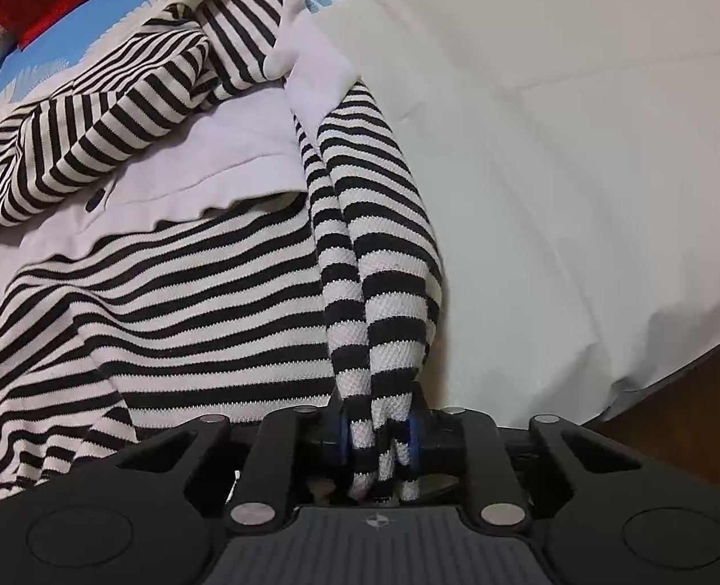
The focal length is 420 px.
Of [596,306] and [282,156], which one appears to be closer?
[596,306]

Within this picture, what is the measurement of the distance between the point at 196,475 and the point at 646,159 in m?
0.260

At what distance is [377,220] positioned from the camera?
0.155m

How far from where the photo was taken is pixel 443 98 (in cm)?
24.0

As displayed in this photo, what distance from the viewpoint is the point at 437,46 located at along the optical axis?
26.7 cm

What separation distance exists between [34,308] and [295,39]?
0.881 ft

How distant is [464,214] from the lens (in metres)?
0.200

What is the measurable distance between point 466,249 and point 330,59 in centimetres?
17.6

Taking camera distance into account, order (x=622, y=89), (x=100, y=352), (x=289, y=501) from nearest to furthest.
1. (x=289, y=501)
2. (x=100, y=352)
3. (x=622, y=89)

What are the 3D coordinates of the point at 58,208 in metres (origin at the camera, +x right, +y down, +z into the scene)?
(-0.236, -0.064, 0.266)

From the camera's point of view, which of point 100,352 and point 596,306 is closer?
point 596,306

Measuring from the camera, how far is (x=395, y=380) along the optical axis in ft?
0.387

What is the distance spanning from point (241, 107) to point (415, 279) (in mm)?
208

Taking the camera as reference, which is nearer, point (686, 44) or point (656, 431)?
point (656, 431)

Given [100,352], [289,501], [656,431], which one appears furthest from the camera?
[100,352]

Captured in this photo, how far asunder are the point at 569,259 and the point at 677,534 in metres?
0.156

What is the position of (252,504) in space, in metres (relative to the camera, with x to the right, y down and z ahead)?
(-0.017, 0.033, 0.060)

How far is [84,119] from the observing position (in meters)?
0.259

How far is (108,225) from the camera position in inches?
9.61

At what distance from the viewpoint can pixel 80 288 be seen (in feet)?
0.691

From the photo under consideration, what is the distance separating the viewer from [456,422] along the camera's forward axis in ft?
0.314

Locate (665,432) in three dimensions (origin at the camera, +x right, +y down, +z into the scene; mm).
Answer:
(140, 65, 151)

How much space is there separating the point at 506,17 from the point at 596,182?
0.183 metres
